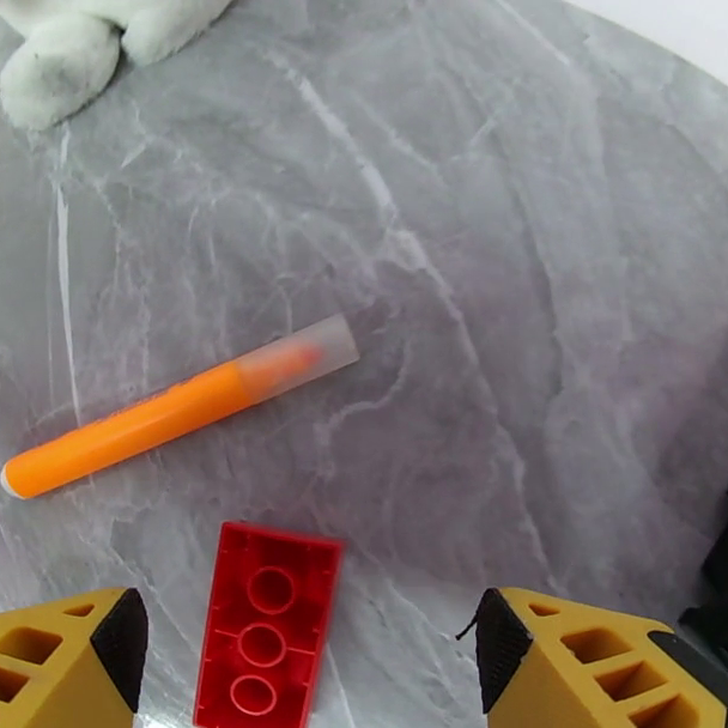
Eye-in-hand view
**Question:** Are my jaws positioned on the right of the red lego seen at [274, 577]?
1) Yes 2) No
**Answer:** 1) Yes

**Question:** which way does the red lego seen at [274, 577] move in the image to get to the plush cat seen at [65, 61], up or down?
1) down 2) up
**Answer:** 2) up

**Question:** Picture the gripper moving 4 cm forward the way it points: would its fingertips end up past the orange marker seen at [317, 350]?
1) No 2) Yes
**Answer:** 1) No

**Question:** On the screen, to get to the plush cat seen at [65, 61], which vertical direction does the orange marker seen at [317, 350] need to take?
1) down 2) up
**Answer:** 2) up

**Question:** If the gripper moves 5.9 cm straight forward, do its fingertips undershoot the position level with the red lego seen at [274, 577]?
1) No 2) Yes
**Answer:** 1) No

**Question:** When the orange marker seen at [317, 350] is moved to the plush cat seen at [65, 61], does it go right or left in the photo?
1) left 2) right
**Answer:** 1) left

